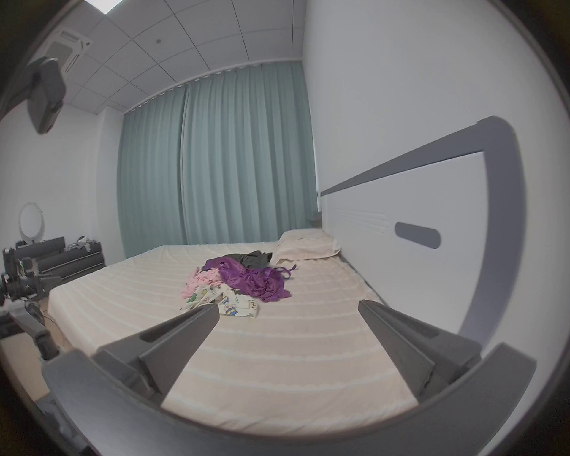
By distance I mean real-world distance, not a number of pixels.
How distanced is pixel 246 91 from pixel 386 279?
245.0 centimetres

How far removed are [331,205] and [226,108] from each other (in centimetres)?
187.8

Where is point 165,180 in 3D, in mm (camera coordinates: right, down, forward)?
(-1682, -673, 1765)

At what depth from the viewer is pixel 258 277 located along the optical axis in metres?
0.615

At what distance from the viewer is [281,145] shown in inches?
67.60

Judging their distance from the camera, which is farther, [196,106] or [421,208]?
[196,106]

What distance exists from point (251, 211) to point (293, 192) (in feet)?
1.845

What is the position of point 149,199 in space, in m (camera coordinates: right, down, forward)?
(-2.022, -0.435, 1.807)

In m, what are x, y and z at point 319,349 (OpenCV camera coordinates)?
(0.088, 0.302, 0.316)

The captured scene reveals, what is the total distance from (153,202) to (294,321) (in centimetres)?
248.3

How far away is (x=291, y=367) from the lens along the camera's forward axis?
272 millimetres

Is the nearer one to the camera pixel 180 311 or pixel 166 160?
pixel 180 311

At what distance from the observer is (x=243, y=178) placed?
176.1 cm

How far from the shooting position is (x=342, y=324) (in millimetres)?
393

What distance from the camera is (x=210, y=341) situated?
1.126 ft

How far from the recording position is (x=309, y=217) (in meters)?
1.843

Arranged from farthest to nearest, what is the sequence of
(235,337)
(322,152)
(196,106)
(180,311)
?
(196,106), (322,152), (180,311), (235,337)

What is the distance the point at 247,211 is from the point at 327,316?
1572mm

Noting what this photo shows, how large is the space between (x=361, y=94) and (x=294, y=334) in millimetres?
835

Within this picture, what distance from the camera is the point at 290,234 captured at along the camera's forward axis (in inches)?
53.10

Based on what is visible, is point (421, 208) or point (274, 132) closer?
point (421, 208)

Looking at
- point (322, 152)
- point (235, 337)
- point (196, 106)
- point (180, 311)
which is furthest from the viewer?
point (196, 106)

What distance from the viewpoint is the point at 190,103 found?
1.613 m
